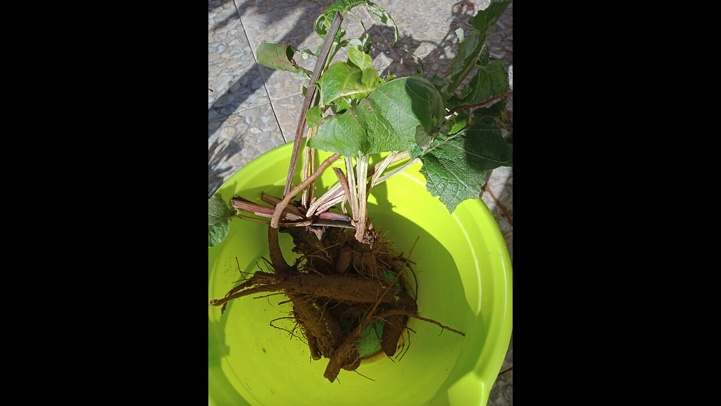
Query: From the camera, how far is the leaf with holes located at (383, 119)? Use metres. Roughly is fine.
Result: 0.56 m from the camera.
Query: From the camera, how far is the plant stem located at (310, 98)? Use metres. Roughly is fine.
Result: 0.67 m from the camera.
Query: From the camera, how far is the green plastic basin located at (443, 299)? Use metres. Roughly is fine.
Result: 0.81 m from the camera.
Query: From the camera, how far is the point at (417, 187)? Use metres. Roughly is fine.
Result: 0.79 m from the camera.
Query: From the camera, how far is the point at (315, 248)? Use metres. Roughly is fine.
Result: 0.80 m from the camera.
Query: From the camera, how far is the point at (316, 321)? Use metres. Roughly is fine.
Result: 0.79 m from the camera.
